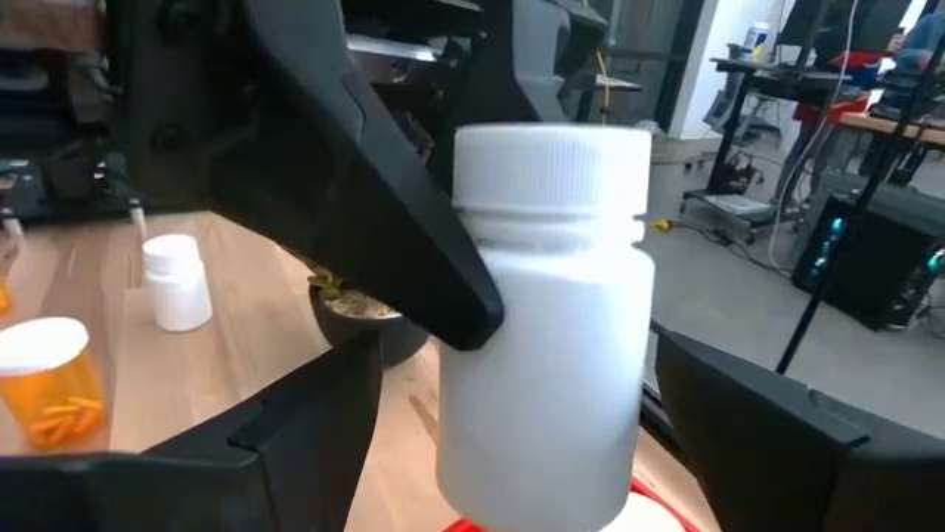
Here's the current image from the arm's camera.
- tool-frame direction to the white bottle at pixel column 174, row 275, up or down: down
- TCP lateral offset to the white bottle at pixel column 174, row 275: left 25 cm
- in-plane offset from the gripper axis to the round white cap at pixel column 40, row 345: left 26 cm, down 8 cm
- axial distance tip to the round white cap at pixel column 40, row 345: 13 cm
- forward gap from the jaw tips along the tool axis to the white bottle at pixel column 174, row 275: 24 cm
